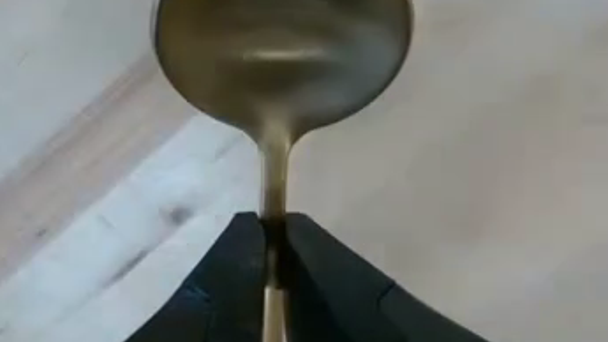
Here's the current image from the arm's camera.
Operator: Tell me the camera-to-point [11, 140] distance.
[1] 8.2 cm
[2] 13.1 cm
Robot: [2] 13.1 cm
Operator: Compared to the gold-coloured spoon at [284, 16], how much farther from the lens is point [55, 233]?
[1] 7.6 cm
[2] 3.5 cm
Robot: [2] 3.5 cm
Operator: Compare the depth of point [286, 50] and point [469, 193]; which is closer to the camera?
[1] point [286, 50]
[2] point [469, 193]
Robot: [1] point [286, 50]
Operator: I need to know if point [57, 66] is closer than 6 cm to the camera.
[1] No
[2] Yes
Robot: [1] No
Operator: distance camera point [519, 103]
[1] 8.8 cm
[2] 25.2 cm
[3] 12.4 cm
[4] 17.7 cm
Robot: [3] 12.4 cm
